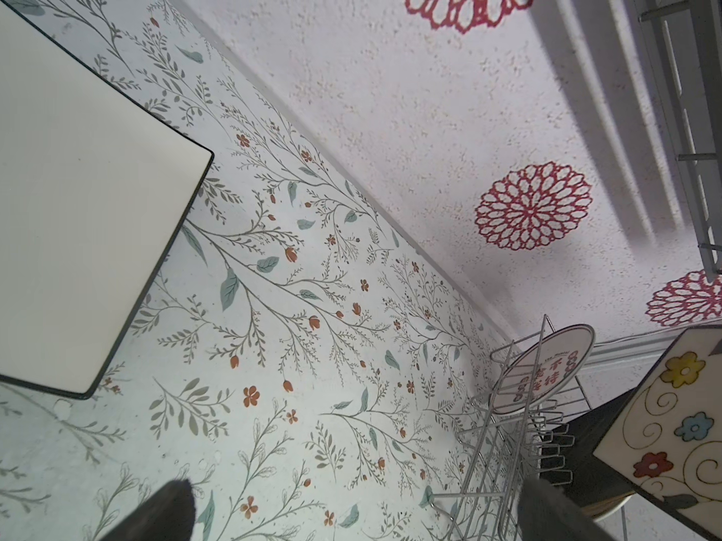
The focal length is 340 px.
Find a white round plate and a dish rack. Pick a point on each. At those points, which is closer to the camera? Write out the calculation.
White round plate: pixel (564, 349), depth ≈ 53.6 cm
Dish rack: pixel (513, 442), depth ≈ 63.3 cm
Compare the depths: 53.6 < 63.3
Closer to the camera: white round plate
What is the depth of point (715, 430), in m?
0.347
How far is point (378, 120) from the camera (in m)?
0.481
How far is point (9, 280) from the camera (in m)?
0.208
